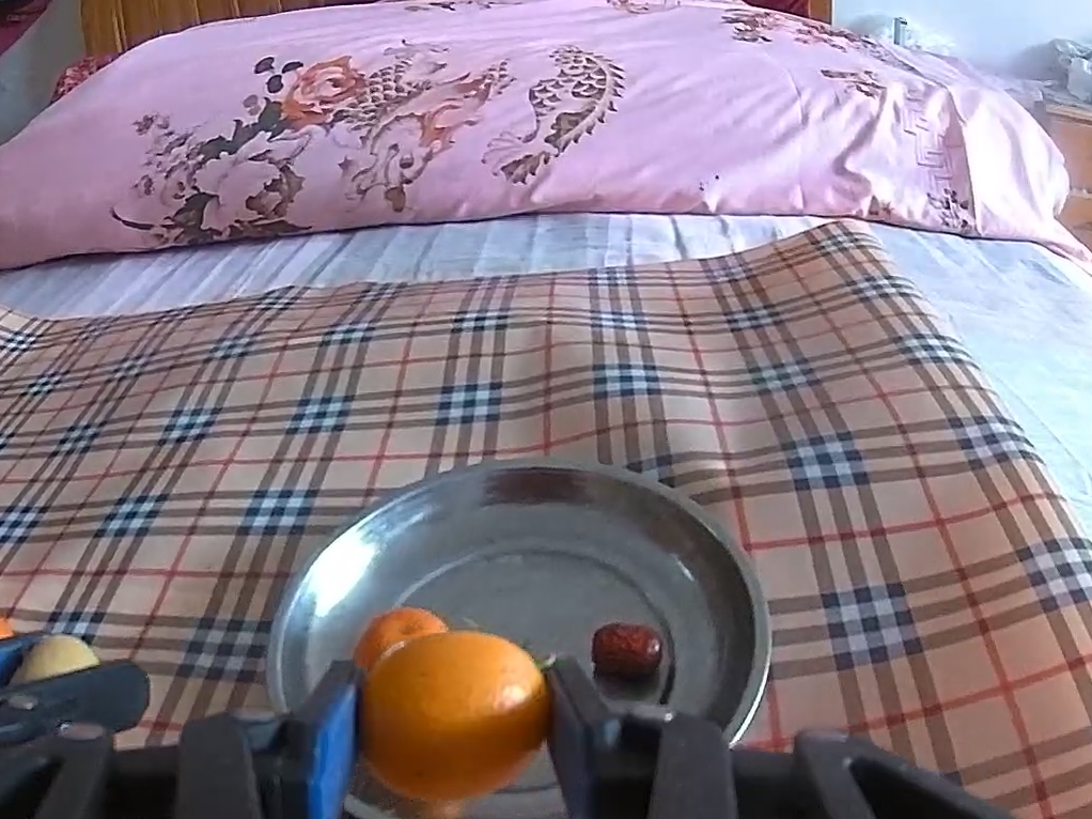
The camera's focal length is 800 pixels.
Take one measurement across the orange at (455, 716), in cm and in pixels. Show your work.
True size ~ 2.9 cm
Edges: (455, 630), (455, 804)
Size in the image = 804 - 630 = 174 px
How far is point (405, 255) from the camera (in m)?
0.775
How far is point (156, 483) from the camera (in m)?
0.484
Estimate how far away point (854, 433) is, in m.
0.387
